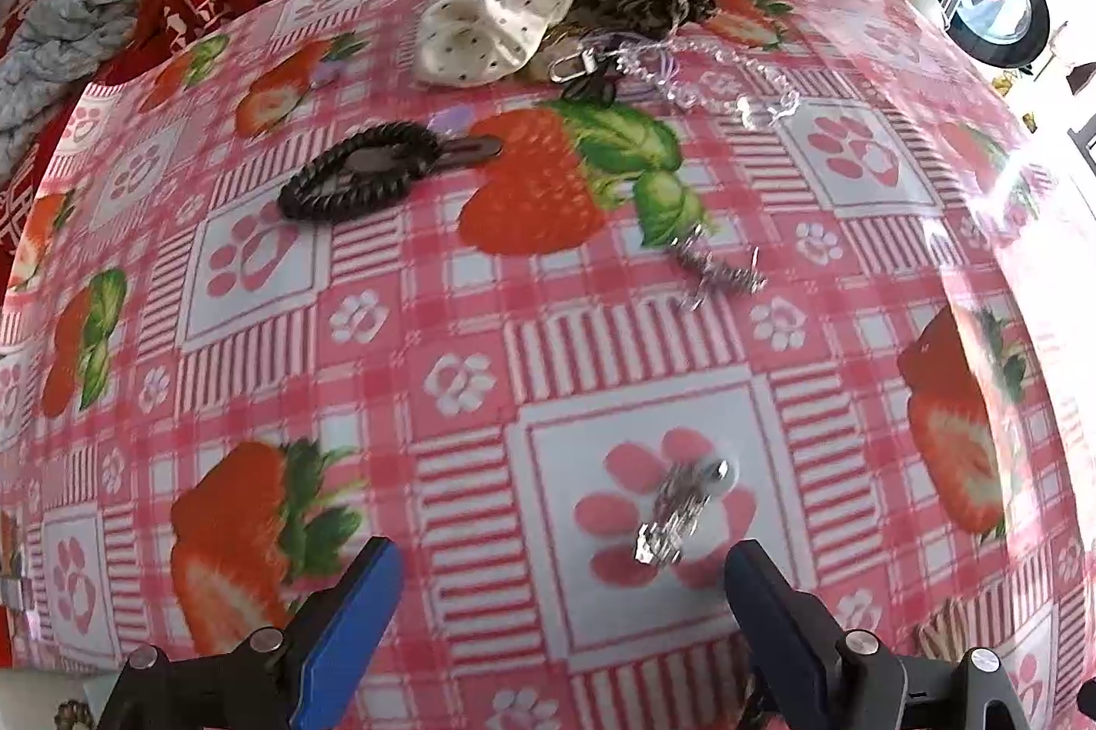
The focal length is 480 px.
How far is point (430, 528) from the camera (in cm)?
12.1
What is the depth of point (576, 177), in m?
0.149
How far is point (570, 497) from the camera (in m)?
0.123
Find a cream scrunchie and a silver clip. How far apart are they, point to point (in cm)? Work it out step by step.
Cream scrunchie: pixel (486, 20), depth ≈ 14.0 cm
Silver clip: pixel (686, 488), depth ≈ 12.3 cm
Difference in the image plane ≈ 19.0 cm
Depth difference = 14.0 − 12.3 = 1.7 cm
Total distance = √(difference in the image plane² + depth difference²) = √(19.0² + 1.7²) = 19.1 cm
